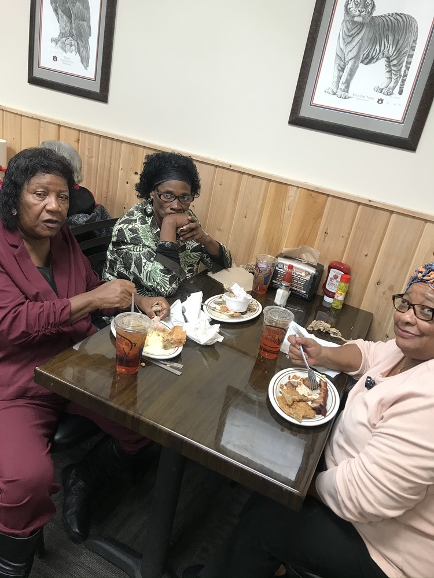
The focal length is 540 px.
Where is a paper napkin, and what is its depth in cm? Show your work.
Pixel: (312, 337)
Opposite edges: (287, 329), (339, 371)
Apparent span = sqrt((339 - 287)**2 + (371 - 329)**2) = 67 px
Physical span ~ 21.4 cm
Distance = focal length * physical span / apparent span = 540 * 21.4 / 67 = 172.5 cm
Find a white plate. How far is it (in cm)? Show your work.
Pixel: (303, 374)
Opposite edges: (270, 381), (335, 413)
Apparent span = sqrt((335 - 270)**2 + (413 - 381)**2) = 72 px
Physical span ~ 20.0 cm
Distance = focal length * physical span / apparent span = 540 * 20.0 / 72 = 150.0 cm
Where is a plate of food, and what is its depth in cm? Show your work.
Pixel: (161, 340)
Opposite edges: (111, 332), (183, 344)
Apparent span = sqrt((183 - 111)**2 + (344 - 332)**2) = 73 px
Physical span ~ 21.2 cm
Distance = focal length * physical span / apparent span = 540 * 21.2 / 73 = 156.8 cm
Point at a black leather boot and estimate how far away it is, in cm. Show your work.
Pixel: (89, 484)
Opposite edges: (65, 529), (114, 438)
Apparent span = sqrt((114 - 65)**2 + (529 - 438)**2) = 103 px
Physical span ~ 35.7 cm
Distance = focal length * physical span / apparent span = 540 * 35.7 / 103 = 187.2 cm
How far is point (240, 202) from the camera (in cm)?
247.3
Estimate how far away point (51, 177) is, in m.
1.689
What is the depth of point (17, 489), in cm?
146.2
